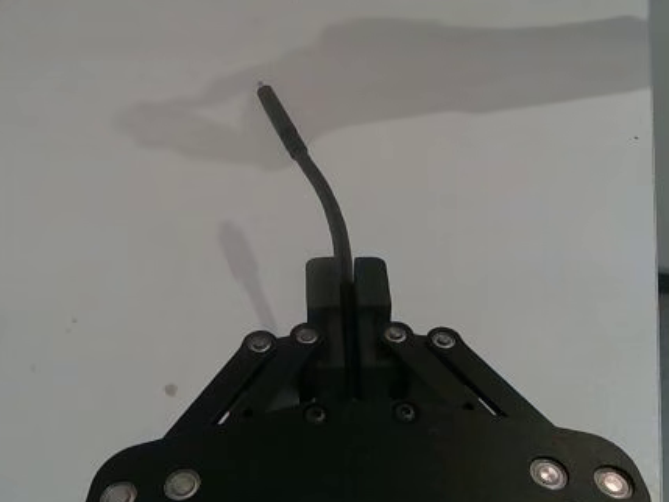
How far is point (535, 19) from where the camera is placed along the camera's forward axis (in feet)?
1.238

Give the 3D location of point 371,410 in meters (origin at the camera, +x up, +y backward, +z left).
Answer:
(-0.030, -0.117, -0.007)

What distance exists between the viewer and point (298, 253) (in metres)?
0.297

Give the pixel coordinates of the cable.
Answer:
(323, 195)

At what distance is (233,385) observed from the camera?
0.459 ft

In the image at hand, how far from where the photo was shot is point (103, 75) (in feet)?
1.368

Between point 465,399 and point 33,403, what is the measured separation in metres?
0.215

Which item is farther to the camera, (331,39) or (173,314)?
(331,39)

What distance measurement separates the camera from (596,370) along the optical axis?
23.6 centimetres

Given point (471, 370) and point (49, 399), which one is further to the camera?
point (49, 399)

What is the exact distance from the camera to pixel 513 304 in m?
0.259

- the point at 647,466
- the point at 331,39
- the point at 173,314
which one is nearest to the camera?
the point at 647,466

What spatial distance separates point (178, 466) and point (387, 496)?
36 mm

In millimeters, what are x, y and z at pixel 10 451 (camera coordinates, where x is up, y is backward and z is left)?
(-85, -259, 138)

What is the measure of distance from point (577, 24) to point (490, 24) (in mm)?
51

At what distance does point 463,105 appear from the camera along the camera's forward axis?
339 mm

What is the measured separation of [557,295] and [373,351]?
0.449ft

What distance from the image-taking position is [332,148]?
1.101 feet
